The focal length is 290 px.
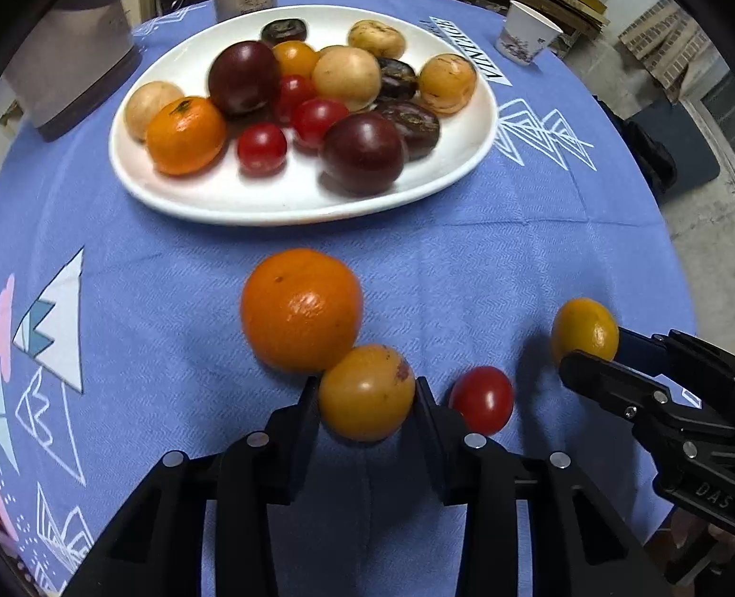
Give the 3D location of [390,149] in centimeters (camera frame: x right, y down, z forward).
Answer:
(1.0, -6.4, 11.3)

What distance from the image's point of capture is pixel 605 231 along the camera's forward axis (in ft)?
0.625

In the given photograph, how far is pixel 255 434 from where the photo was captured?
0.254ft

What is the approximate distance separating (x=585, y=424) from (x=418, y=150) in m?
0.205

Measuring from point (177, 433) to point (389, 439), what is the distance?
0.343ft

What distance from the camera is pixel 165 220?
0.131 metres

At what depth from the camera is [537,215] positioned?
0.577 ft

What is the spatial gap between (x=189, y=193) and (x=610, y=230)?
32.0 centimetres

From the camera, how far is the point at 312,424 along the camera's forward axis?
97 millimetres

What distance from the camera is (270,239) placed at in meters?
0.139

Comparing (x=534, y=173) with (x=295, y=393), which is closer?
(x=295, y=393)

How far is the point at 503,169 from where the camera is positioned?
0.181 m

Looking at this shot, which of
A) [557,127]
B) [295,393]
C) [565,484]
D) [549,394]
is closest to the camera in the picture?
[565,484]

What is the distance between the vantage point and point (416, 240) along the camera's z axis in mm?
153

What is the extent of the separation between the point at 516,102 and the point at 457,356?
0.259 m

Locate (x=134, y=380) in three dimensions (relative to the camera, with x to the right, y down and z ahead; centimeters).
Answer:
(-12.0, 4.0, 11.1)

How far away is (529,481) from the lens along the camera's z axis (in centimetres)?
6.0

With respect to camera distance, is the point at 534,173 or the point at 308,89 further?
the point at 534,173

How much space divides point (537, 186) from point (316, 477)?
0.782 ft

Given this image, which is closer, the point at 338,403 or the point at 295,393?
the point at 338,403

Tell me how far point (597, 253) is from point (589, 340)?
0.130 m

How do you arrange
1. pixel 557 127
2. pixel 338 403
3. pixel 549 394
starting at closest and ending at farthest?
1. pixel 338 403
2. pixel 549 394
3. pixel 557 127

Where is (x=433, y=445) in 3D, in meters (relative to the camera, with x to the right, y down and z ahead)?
(0.020, 0.044, 0.079)
